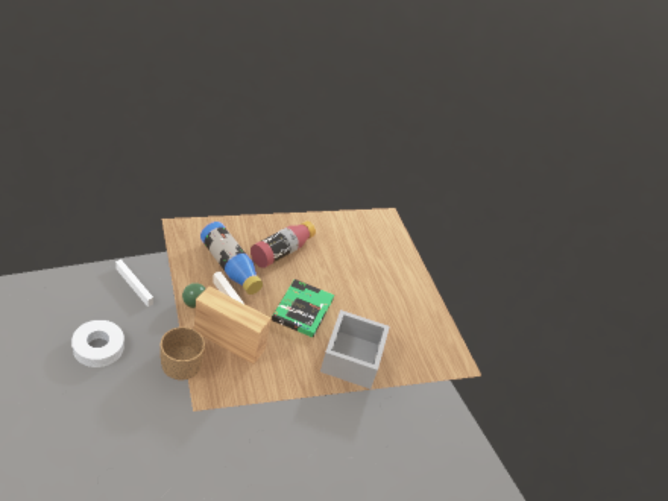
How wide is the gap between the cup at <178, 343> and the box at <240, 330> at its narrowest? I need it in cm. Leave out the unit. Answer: 2.9
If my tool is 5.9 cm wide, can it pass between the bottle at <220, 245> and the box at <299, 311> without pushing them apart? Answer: no
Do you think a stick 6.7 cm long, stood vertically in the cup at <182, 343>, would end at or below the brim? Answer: no
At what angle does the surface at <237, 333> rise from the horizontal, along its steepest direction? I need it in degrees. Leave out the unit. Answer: 90
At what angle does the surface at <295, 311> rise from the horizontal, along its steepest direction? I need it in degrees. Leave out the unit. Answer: 0
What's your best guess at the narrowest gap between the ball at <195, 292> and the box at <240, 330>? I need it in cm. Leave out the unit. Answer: 1.3
